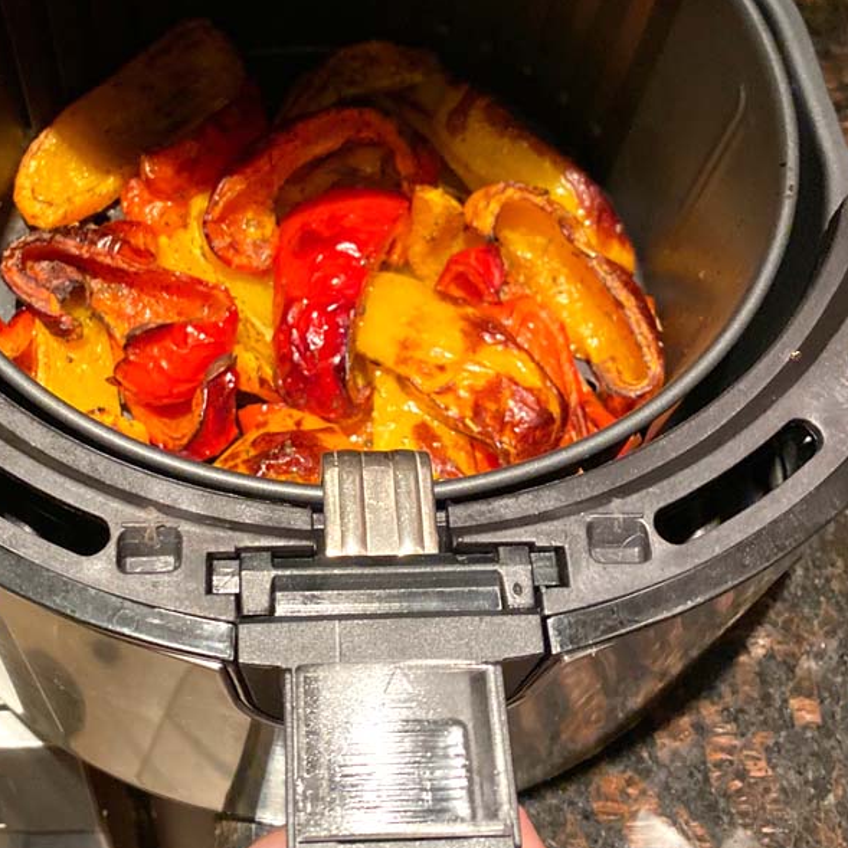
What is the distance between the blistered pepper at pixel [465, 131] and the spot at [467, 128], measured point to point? The distance is about 1 mm.
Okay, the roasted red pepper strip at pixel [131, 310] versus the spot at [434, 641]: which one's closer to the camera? Closer: the spot at [434, 641]
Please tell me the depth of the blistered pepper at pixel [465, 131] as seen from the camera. Estimated at 431 mm.
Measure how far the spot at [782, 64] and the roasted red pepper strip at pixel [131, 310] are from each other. It's about 158 mm.
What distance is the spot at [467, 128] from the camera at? 431 mm from the camera.
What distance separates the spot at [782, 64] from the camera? I'd estimate 353 mm.
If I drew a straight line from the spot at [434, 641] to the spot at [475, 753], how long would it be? It comes to 19 mm.
